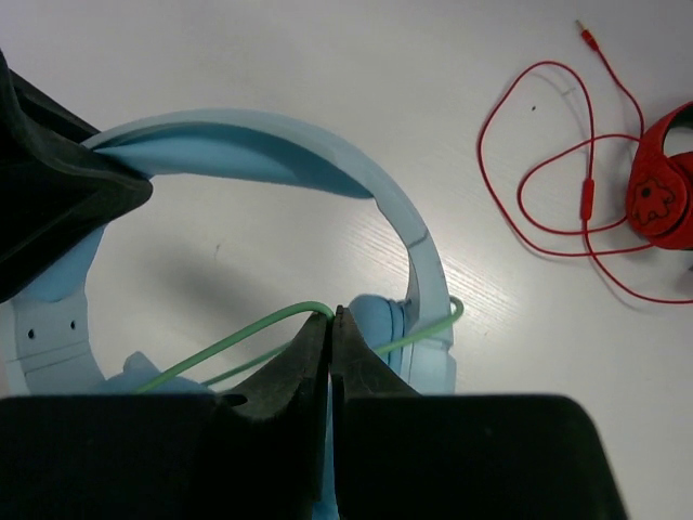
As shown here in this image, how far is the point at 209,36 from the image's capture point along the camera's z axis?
39.4 cm

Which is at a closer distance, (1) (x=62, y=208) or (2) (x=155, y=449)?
(2) (x=155, y=449)

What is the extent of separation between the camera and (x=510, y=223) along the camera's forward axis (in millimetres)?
405

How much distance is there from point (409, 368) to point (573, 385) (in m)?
0.30

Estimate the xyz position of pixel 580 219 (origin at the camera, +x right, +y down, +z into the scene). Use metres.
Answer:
(0.229, -0.043, 0.418)

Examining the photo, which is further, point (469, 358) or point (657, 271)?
point (657, 271)

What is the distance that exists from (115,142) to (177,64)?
0.905ft

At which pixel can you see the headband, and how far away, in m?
(271, 146), 0.157 m

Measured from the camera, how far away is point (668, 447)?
393 millimetres

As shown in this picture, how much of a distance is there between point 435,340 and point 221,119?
0.12 metres

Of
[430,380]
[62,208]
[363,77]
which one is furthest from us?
[363,77]

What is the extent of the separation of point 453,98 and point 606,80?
0.573 ft

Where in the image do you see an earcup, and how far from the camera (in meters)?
[374, 325], 0.173 meters

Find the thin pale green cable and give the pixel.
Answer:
(232, 340)

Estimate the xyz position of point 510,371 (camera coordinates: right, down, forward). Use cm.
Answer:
(14.6, 9.7, 38.5)

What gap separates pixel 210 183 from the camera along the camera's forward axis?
0.38 meters

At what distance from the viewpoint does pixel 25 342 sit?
0.18m

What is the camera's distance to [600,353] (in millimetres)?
399

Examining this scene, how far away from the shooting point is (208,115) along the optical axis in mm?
152

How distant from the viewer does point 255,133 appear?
0.15 metres
